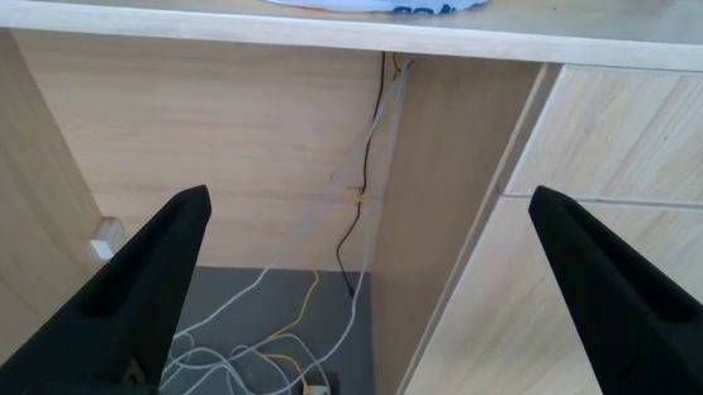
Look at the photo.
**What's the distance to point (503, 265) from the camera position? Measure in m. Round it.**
0.46 meters

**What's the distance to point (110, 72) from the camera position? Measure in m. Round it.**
0.71 meters

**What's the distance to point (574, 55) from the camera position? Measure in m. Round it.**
0.30 meters

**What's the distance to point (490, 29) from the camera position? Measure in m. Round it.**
0.29 meters

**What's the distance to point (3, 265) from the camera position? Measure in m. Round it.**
0.66 meters

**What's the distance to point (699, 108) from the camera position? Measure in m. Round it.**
0.34 meters

